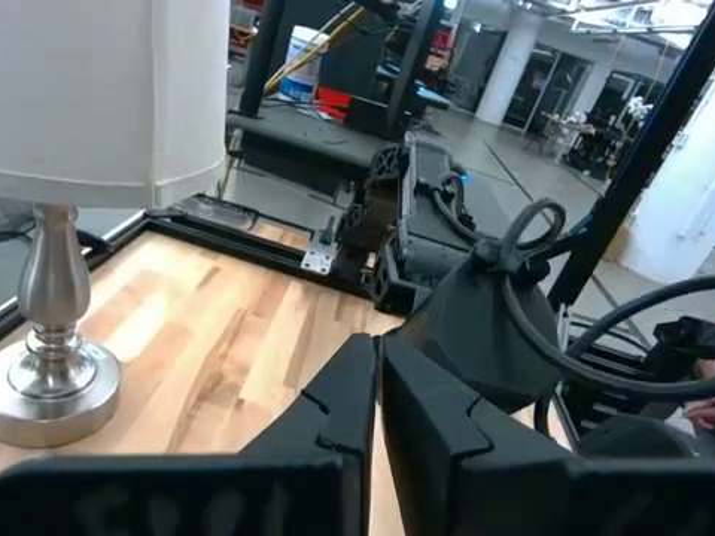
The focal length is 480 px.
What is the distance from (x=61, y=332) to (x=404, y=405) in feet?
1.43

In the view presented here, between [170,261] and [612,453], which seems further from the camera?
[170,261]

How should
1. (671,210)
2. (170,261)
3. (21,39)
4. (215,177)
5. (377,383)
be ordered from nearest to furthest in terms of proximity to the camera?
(377,383) < (21,39) < (215,177) < (170,261) < (671,210)

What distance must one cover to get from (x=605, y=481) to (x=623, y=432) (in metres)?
0.28

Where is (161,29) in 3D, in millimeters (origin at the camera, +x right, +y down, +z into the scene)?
(-107, -131, 258)

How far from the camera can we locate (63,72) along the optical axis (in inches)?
9.82

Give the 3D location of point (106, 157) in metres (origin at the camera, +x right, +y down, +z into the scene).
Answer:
(-0.143, -0.063, 0.267)

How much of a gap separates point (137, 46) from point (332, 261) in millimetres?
522

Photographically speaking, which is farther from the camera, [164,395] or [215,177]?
[164,395]

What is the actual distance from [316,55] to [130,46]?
110.6cm

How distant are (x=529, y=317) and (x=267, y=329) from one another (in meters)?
0.43

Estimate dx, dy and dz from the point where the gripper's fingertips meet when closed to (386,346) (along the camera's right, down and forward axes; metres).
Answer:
(0.001, -0.004, -0.011)

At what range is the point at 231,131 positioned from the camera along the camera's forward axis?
1073mm

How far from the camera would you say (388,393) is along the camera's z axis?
9.1 centimetres

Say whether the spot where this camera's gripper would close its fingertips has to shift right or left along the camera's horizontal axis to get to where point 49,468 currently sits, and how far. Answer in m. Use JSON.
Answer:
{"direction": "left", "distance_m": 0.027}

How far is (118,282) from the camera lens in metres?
0.58

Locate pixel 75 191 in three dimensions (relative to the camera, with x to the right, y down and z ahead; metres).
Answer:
(-0.161, -0.044, 0.267)

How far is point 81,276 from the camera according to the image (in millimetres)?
409

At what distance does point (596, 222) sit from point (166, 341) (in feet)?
2.15

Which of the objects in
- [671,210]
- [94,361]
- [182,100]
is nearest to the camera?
[182,100]

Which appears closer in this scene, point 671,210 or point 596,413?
point 596,413

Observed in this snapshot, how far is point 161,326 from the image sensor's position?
538mm

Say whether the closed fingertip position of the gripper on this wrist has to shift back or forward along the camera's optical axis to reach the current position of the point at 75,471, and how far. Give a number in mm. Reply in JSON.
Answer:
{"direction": "back", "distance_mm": 77}

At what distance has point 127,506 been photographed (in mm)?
34

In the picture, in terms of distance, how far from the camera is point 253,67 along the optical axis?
1.13 meters

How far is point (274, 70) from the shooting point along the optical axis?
1.24 m

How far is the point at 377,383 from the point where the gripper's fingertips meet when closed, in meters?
0.02
